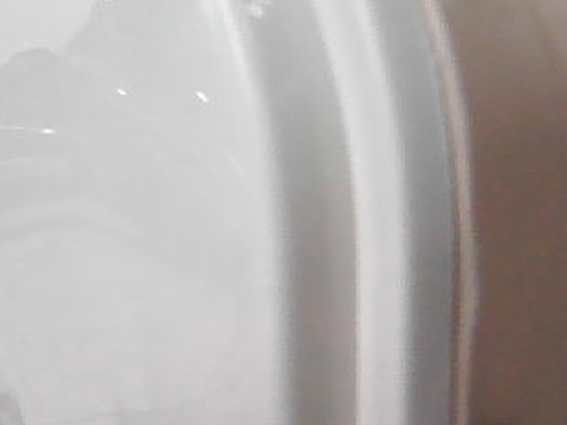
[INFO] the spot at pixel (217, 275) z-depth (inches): 4
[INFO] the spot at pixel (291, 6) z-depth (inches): 4
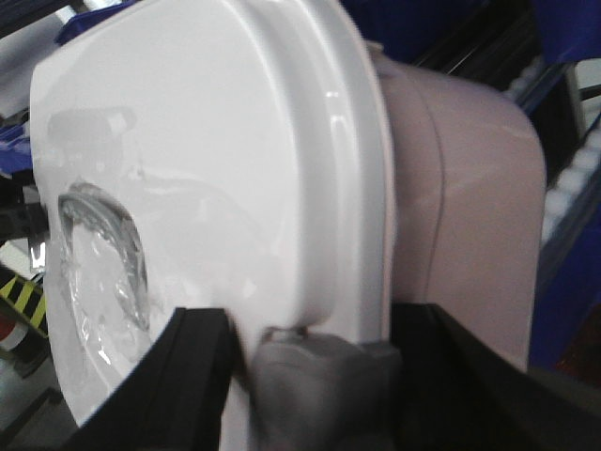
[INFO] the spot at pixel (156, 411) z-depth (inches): 3
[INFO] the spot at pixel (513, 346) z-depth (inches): 6
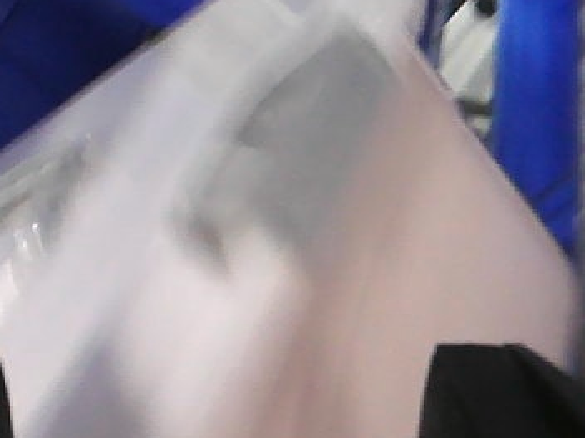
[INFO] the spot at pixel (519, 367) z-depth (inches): 4
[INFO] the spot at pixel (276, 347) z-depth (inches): 7
